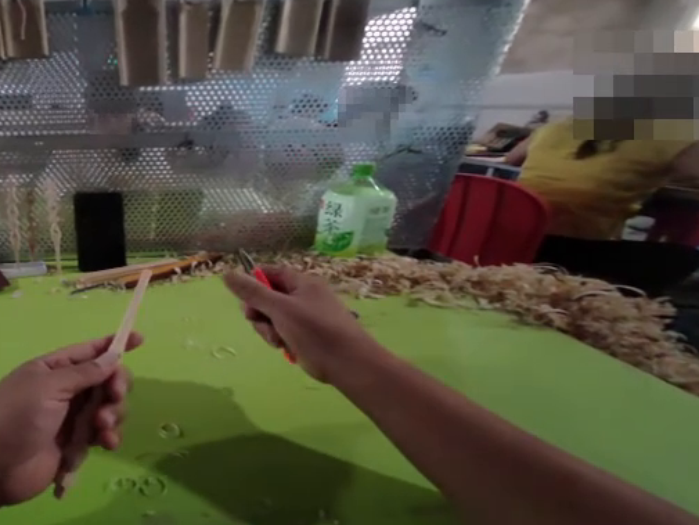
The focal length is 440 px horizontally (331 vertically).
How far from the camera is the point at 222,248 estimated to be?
81.2 centimetres

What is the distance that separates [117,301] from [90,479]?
1.073 feet

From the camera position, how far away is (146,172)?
4.661 feet

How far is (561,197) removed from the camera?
6.461ft

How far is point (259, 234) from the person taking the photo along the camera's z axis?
36.26 inches

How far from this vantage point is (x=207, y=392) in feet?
1.36

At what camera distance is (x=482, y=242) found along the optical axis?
6.777ft

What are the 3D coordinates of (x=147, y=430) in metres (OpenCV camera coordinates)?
(-0.146, 0.186, 0.344)

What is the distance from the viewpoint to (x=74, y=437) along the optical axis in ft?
0.78

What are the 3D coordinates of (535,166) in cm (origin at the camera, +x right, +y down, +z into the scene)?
(54.9, -42.9, 200.0)

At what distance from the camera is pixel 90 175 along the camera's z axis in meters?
1.33

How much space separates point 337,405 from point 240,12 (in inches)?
25.02

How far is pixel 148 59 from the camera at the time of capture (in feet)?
1.82

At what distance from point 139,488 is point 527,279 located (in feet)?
2.03

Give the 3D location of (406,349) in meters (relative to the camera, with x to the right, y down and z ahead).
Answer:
(0.055, 0.127, 0.599)
